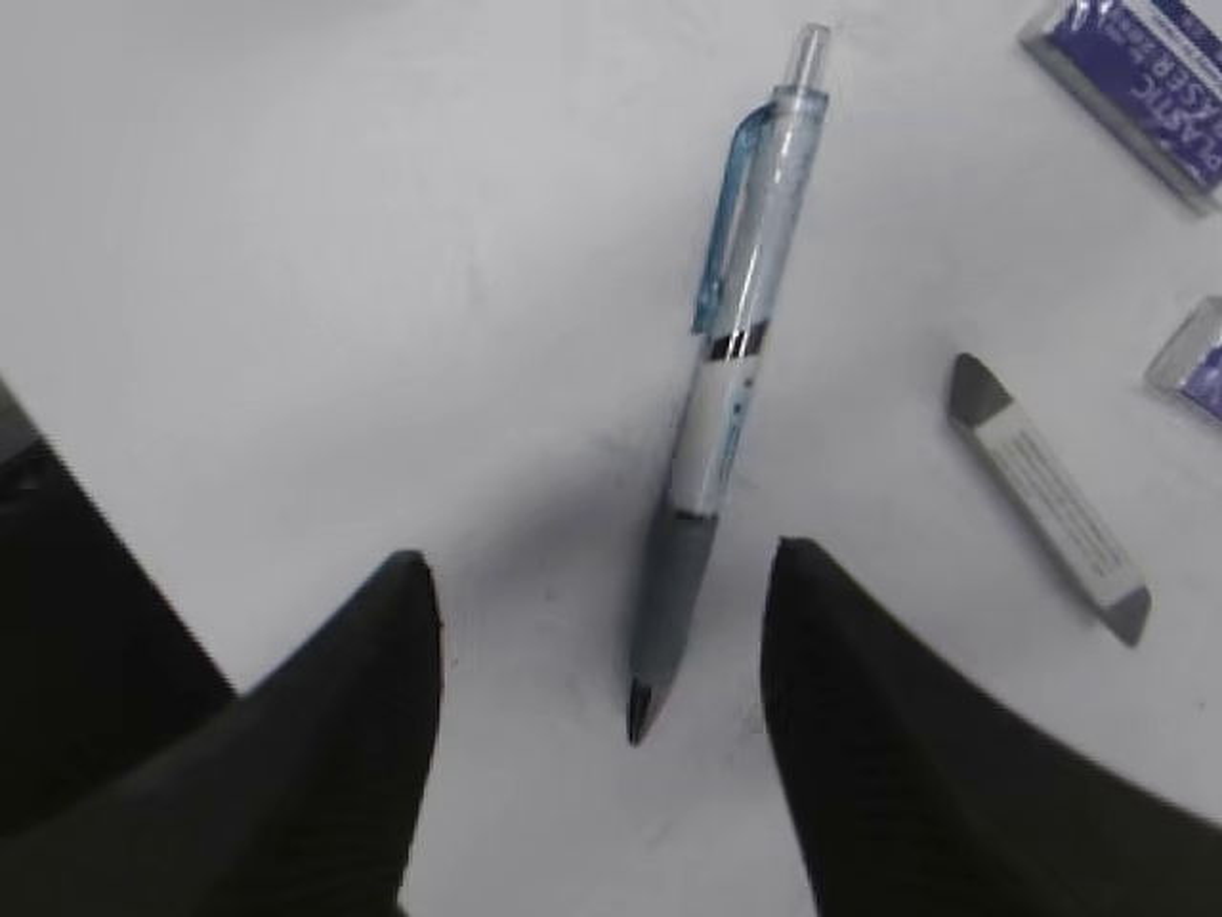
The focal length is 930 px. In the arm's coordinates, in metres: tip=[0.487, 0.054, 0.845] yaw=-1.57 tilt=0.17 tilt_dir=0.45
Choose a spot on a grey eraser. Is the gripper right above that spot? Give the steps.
Grey eraser: pixel (1049, 501)
Going straight down, the gripper lands at: (624, 461)
Offset right in the picture: about 0.082 m
Offset up in the picture: about -0.006 m
Picture right, in the arm's axes = (cos(yaw), sin(yaw)) = (cos(-1.57), sin(-1.57)) = (0.001, -1.000)
Picture up, in the arm's axes = (-sin(yaw), cos(yaw)) = (1.000, 0.001)
Move = offset right * picture right + offset up * picture up = 0.082 * (0.001, -1.000) + (-0.006) * (1.000, 0.001) = (-0.006, -0.082) m
New position = tip + move = (0.487, 0.054) + (-0.006, -0.082) = (0.481, -0.028) m
Length of the move = sqrt((-0.006)^2 + (-0.082)^2) = 0.082 m
Lined up (within 0.02 m)? 0.082 >= 0.02, so no
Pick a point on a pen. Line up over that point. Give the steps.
Pen: pixel (728, 373)
Going straight down, the gripper lands at: (624, 461)
Offset right in the picture: about 0.019 m
Offset up in the picture: about 0.020 m
Picture right, in the arm's axes = (cos(yaw), sin(yaw)) = (cos(-1.57), sin(-1.57)) = (0.001, -1.000)
Picture up, in the arm's axes = (-sin(yaw), cos(yaw)) = (1.000, 0.001)
Move = offset right * picture right + offset up * picture up = 0.019 * (0.001, -1.000) + 0.020 * (1.000, 0.001) = (0.020, -0.019) m
New position = tip + move = (0.487, 0.054) + (0.020, -0.019) = (0.507, 0.035) m
Length of the move = sqrt(0.020^2 + (-0.019)^2) = 0.028 m
Lined up to begin with (within 0.02 m)? 0.028 >= 0.02, so no
